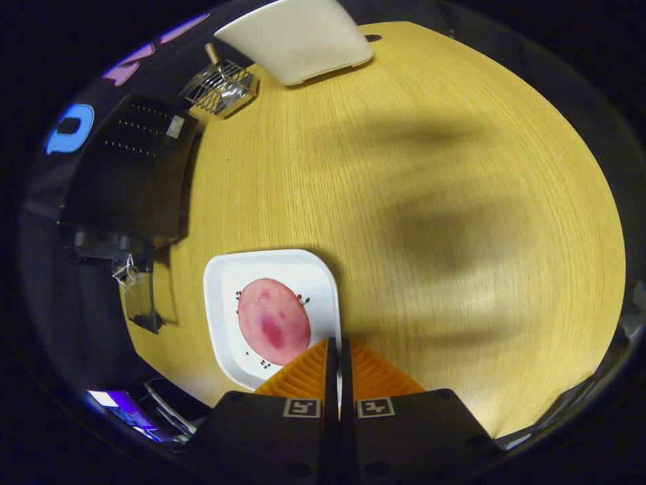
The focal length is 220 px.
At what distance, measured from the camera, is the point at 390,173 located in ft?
0.491

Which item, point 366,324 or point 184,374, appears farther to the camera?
point 184,374

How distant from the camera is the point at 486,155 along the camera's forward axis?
0.117 m

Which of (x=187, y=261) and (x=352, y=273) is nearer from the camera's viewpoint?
(x=352, y=273)

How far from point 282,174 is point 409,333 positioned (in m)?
0.186

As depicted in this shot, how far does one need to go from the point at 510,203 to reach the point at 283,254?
0.571 ft

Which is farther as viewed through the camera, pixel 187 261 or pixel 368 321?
pixel 187 261

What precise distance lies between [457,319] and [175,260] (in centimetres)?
35.2

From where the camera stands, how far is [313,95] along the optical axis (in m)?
0.191

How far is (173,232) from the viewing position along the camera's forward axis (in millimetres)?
248

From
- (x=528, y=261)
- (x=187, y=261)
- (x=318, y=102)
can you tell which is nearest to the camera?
(x=528, y=261)

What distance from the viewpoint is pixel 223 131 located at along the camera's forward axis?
0.835 feet

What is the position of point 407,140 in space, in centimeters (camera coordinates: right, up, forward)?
(6.3, 9.1, 14.4)

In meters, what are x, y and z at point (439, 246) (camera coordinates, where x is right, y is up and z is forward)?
(0.078, -0.003, 0.133)

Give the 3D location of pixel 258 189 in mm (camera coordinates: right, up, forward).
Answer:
(-64, 59, 204)

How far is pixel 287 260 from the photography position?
174 millimetres

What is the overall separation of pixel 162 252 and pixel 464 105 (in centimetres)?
45.5

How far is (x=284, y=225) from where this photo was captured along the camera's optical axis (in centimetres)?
18.6

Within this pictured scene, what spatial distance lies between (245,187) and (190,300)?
0.193 meters

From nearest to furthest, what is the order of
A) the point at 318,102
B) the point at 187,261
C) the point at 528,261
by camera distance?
1. the point at 528,261
2. the point at 318,102
3. the point at 187,261

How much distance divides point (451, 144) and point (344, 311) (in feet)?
0.555

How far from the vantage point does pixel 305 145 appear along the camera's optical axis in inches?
7.29

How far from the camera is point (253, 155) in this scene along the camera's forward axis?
0.214 meters
